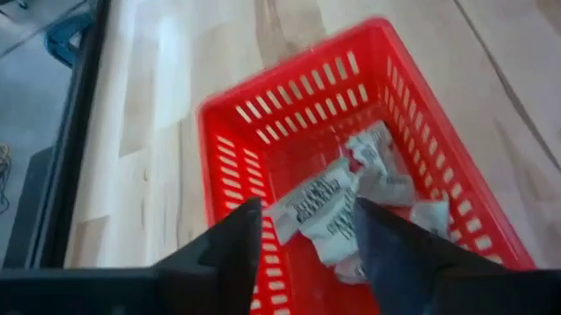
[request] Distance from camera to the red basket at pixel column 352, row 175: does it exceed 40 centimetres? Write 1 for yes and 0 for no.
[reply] 0
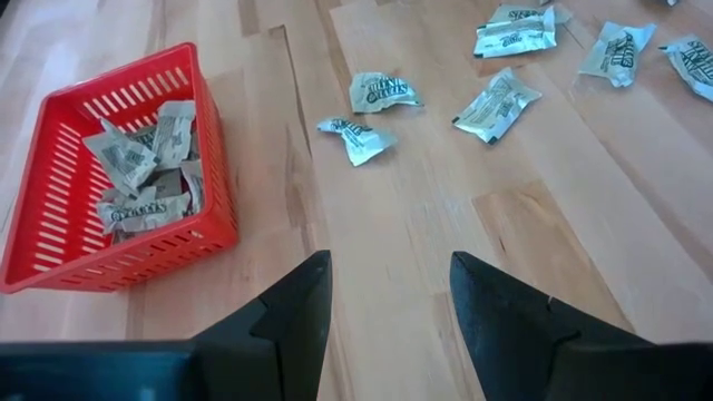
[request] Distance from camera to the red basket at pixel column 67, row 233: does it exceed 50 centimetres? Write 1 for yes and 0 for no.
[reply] 0
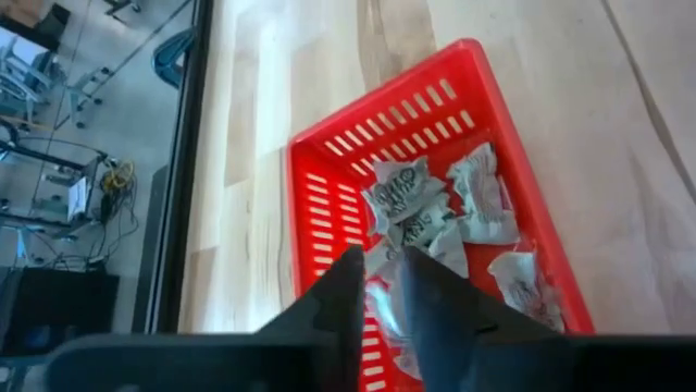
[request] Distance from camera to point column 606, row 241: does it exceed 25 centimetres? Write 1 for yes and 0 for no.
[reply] 0
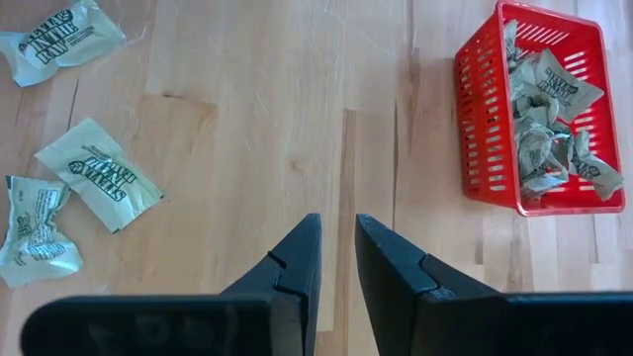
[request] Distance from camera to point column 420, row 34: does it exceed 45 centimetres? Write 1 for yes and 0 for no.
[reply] 0
